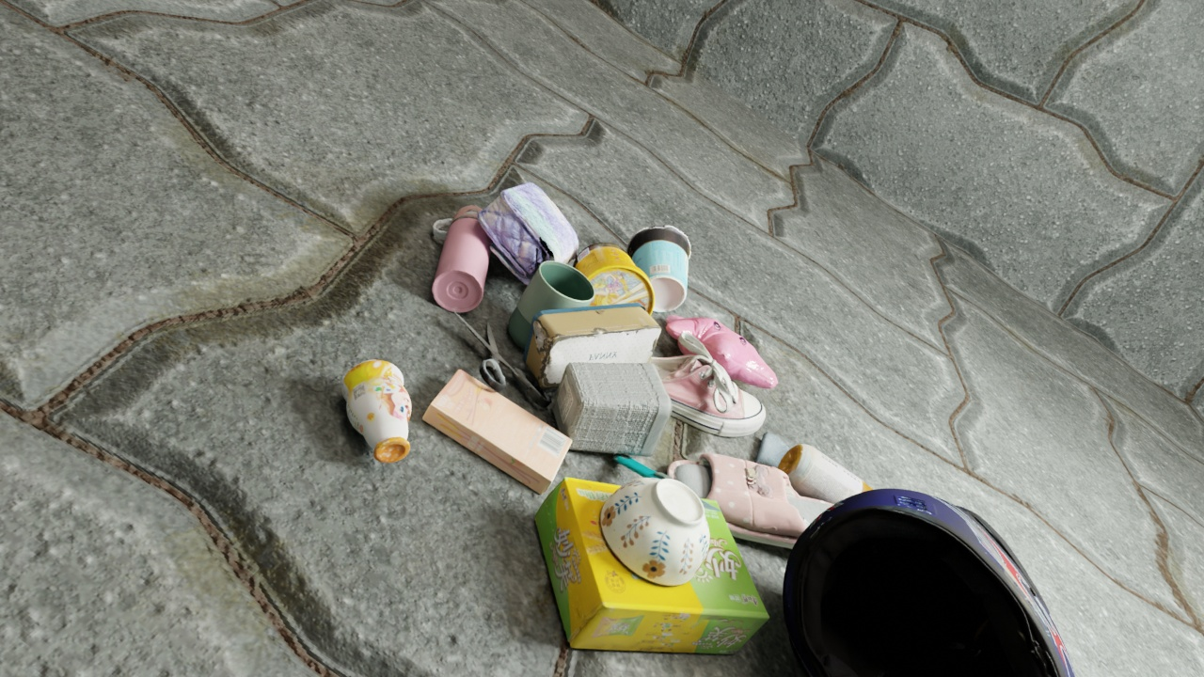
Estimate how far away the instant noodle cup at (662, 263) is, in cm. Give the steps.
Opposite edges: (659, 226), (659, 312)
Actual size across the line of sight ~ 14.1 cm
Apparent size = 312 - 226 = 86 px
Focal length ~ 860 px
Distance = focal length * actual size / apparent size = 860 * 14.1 / 86 = 141.0 cm
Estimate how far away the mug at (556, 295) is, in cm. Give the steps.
Opposite edges: (508, 332), (587, 278)
Actual size across the line of sight ~ 12.7 cm
Apparent size = sqrt((587 - 508)**2 + (332 - 278)**2) = 96 px
Distance = focal length * actual size / apparent size = 860 * 12.7 / 96 = 113.8 cm
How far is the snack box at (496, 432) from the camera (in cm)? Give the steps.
Opposite edges: (439, 392), (559, 469)
Actual size across the line of sight ~ 15.9 cm
Apparent size = sqrt((559 - 439)**2 + (469 - 392)**2) = 143 px
Distance = focal length * actual size / apparent size = 860 * 15.9 / 143 = 95.6 cm
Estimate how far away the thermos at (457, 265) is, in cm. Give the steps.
Opposite edges: (464, 206), (460, 313)
Actual size across the line of sight ~ 14.6 cm
Apparent size = sqrt((464 - 460)**2 + (313 - 206)**2) = 107 px
Distance = focal length * actual size / apparent size = 860 * 14.6 / 107 = 117.3 cm
